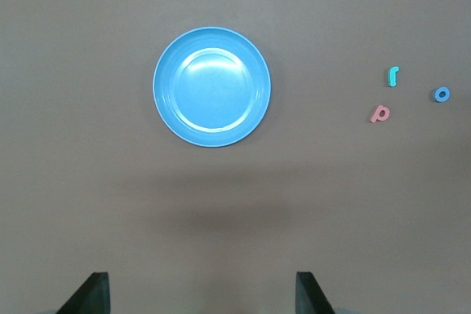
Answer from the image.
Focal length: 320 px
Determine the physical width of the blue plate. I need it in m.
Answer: around 0.197 metres
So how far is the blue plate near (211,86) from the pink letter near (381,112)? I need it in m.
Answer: around 0.305 metres
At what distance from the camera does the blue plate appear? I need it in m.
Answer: around 0.548 metres
